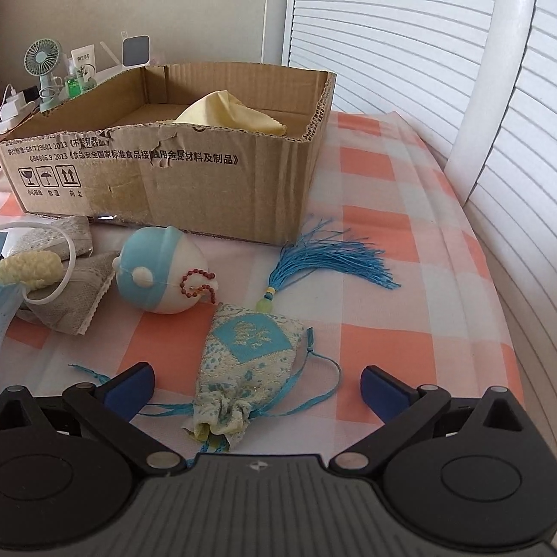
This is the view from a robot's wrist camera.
In a depth image where larger numbers mean farther from the camera, which would have the smaller value, the patterned sachet @ (248, 364) or the blue tassel @ (329, 259)? Format: JSON
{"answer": "the patterned sachet"}
If a tape measure were stretched from the blue-and-white soft ball @ (162, 277) to the patterned sachet @ (248, 364), which way would it unroll in the image, left or right? Format: JSON
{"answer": "right"}
Which way should the camera pan to bring the grey cloth @ (72, 296) to the middle of the frame: right or left? Format: JSON
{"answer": "left"}
Exchanging the blue tassel @ (329, 259) with the blue-and-white soft ball @ (162, 277), does the blue-and-white soft ball @ (162, 277) travel toward the image's right or left side? Format: JSON
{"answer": "right"}
